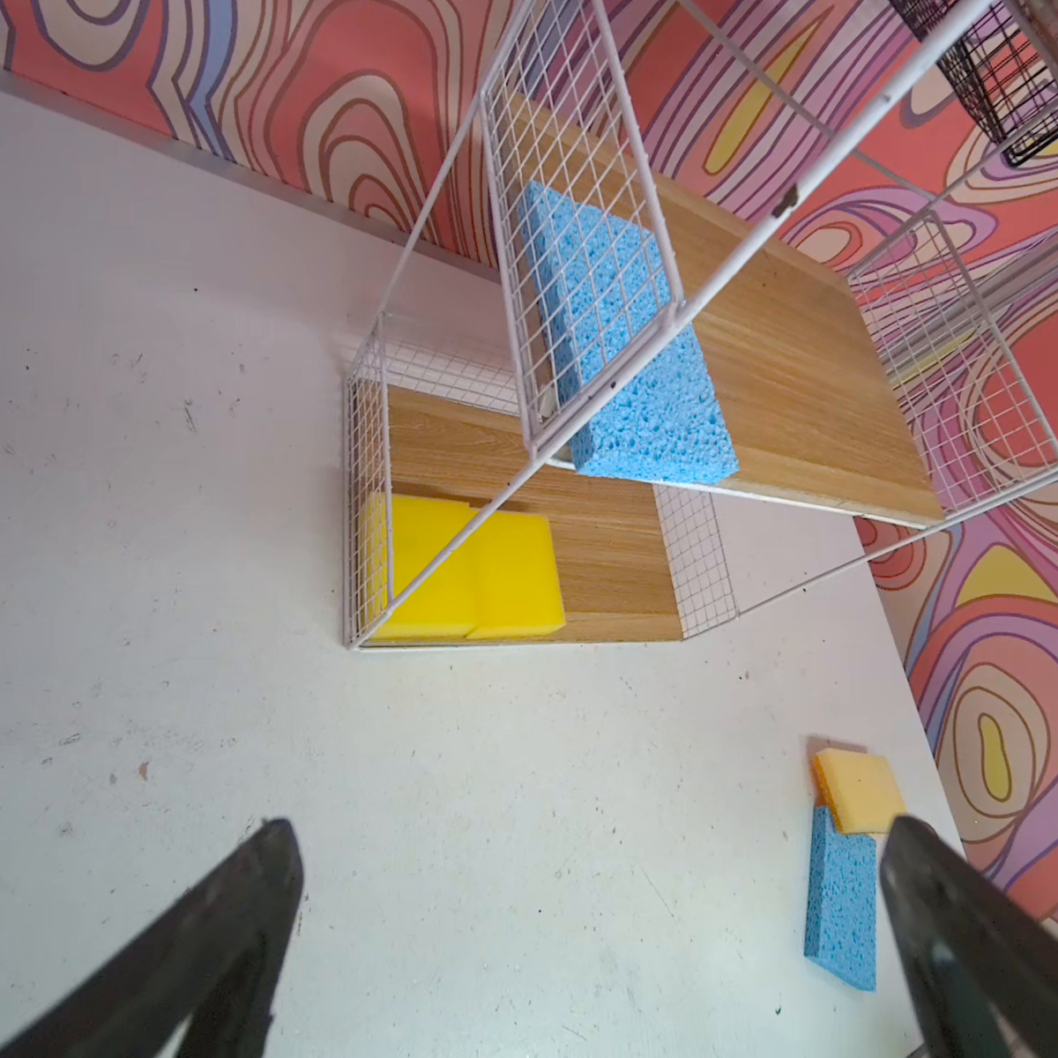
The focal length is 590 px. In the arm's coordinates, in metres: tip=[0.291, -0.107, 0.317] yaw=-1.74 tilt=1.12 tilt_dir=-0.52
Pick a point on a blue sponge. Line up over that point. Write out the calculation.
Blue sponge: pixel (658, 435)
Where the gripper would land: (242, 893)
Offset right in the picture ≈ 0.063 m
Offset up in the picture ≈ 0.136 m
Picture right, in the arm's axes = (cos(yaw), sin(yaw)) = (cos(-1.74), sin(-1.74)) = (-0.168, -0.986)
Picture up, in the arm's axes = (-sin(yaw), cos(yaw)) = (0.986, -0.168)
Move = offset right × picture right + offset up × picture up = 0.063 × (-0.168, -0.986) + 0.136 × (0.986, -0.168) = (0.124, -0.085) m
Target = tip + move = (0.291, -0.107) + (0.124, -0.085) = (0.415, -0.192) m
Length of the move = √(0.124² + (-0.085)²) = 0.150 m
Lined up already (within 0.02 m)? 0.150 ≥ 0.02, so no
